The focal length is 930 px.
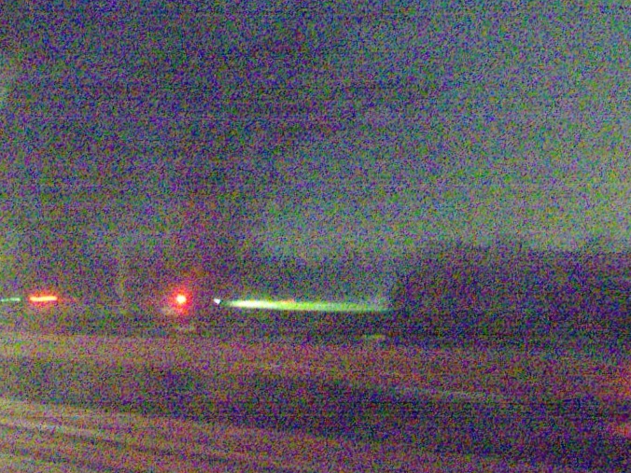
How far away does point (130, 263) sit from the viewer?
78.9m

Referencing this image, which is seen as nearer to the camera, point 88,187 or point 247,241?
point 247,241

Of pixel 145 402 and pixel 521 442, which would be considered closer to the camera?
pixel 521 442

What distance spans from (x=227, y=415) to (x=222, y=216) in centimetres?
393

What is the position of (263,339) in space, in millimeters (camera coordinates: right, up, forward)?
(-265, -505, 4680)

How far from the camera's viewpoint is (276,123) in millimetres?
21592

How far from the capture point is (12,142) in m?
16.0

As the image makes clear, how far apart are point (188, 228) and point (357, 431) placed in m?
5.14

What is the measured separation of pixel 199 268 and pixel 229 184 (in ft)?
6.01

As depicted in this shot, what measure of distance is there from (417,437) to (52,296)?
103 feet

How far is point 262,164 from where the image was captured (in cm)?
1854

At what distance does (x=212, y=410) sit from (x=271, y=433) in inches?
156

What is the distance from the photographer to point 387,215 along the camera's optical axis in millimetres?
17902

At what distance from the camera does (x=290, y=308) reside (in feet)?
15.2

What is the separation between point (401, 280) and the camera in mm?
72600

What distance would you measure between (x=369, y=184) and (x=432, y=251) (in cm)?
6265

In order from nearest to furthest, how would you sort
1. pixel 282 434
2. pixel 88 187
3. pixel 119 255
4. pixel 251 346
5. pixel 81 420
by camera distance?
pixel 251 346 → pixel 81 420 → pixel 282 434 → pixel 88 187 → pixel 119 255

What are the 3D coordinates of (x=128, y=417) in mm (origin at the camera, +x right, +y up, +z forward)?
(-3710, -3469, 18088)

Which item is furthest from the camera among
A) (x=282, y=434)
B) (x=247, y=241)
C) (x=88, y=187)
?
(x=88, y=187)

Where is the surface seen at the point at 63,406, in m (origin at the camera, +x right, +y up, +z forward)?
(-5.34, -3.49, 19.32)

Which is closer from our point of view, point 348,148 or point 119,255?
point 348,148

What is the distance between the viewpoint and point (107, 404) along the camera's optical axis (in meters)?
20.7

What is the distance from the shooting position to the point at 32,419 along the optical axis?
15246mm
